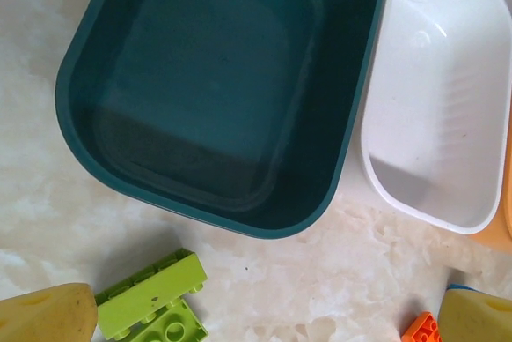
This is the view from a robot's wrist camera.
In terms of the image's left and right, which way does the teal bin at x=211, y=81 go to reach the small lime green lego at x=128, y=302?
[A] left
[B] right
A
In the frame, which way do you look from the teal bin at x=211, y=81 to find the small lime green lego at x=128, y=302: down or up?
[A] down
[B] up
A
